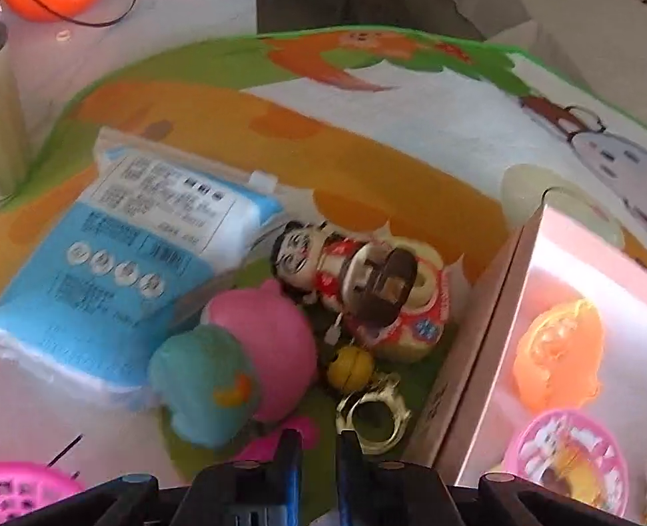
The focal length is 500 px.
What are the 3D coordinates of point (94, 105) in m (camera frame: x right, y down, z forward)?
(-0.207, -0.150, 0.406)

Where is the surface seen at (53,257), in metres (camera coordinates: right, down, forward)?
(-0.099, -0.004, 0.165)

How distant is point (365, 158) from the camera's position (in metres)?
0.29

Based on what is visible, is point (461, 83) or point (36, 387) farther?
point (461, 83)

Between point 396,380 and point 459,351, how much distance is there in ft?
0.10

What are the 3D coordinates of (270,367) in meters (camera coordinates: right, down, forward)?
(-0.018, 0.035, 0.165)

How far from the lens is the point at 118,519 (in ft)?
0.22

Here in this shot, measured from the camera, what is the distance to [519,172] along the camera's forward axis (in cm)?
32.0

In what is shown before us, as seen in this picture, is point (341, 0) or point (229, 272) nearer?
point (229, 272)

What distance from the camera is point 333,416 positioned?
0.19 meters

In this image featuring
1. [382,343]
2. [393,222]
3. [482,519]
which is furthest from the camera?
[393,222]

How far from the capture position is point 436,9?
3.661 ft

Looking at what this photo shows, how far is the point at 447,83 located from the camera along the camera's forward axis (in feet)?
1.40

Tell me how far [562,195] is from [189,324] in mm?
276

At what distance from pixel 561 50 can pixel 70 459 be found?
851 mm

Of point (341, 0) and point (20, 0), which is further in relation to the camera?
point (341, 0)

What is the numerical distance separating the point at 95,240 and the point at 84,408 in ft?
0.22

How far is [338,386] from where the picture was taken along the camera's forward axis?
7.60 inches

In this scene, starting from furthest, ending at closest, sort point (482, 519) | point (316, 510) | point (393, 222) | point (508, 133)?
1. point (508, 133)
2. point (393, 222)
3. point (316, 510)
4. point (482, 519)

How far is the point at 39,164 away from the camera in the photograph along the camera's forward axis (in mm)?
379

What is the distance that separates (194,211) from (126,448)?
95 mm

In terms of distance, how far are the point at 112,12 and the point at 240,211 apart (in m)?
0.53

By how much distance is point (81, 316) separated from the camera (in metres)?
0.16
